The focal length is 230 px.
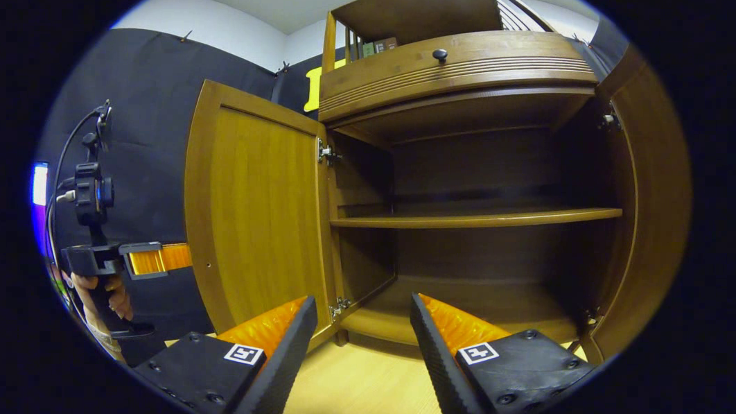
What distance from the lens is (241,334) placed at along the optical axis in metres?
0.083

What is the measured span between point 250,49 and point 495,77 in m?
1.765

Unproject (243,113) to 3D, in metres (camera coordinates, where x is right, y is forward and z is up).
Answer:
(-0.170, 0.243, 0.144)

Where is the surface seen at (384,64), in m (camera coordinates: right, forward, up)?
(0.033, 0.339, 0.307)

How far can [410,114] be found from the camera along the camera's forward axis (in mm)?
390

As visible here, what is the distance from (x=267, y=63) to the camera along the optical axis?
1.265 m

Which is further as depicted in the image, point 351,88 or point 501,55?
point 351,88

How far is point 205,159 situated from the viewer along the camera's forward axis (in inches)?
7.99

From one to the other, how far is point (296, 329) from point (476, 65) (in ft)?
1.390

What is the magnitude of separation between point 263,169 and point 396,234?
1.849ft

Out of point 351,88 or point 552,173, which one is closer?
point 351,88

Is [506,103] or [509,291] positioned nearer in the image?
[506,103]

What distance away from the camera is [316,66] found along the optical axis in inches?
34.58

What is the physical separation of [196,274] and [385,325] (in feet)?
1.366

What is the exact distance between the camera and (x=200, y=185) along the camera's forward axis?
0.201 metres

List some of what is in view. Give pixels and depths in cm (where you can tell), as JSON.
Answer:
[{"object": "bare wooden shelf", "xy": [472, 218]}, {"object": "small dark knob", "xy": [439, 54], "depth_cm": 26.6}]

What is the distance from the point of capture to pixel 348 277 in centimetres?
50.8

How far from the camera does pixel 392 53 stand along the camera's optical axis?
1.081ft
